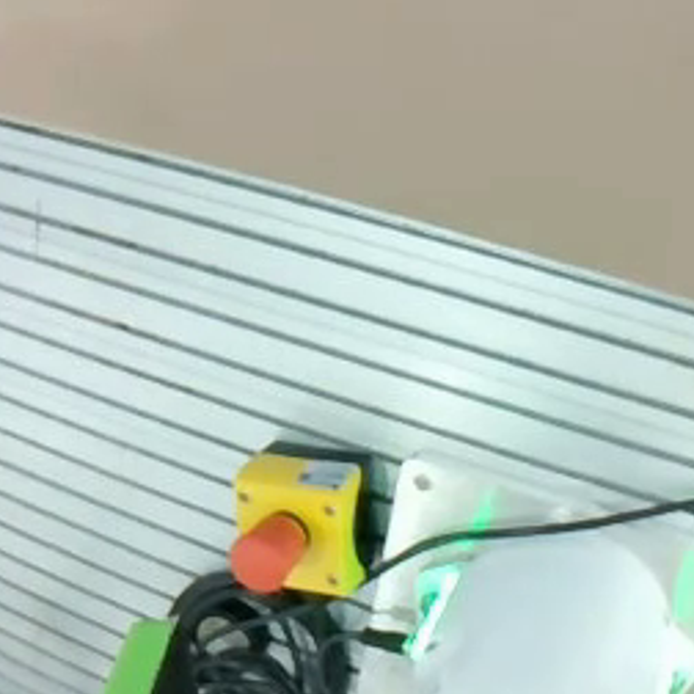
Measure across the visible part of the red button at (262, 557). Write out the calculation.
Physical size ≈ 4.9 cm
Opposite edges: (246, 584), (290, 515)
Apparent size = √((290 - 246)² + (584 - 515)²) = 82 px
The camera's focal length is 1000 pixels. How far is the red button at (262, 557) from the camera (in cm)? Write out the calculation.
Distance = focal length × physical size / apparent size = 1000 × 4.9 / 82 = 59.8 cm
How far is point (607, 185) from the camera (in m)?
0.398
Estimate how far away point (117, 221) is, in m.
0.632
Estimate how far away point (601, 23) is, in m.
0.374
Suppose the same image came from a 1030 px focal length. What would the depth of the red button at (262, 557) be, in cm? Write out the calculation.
Distance = focal length × physical size / apparent size = 1030 × 4.9 / 82 = 61.5 cm
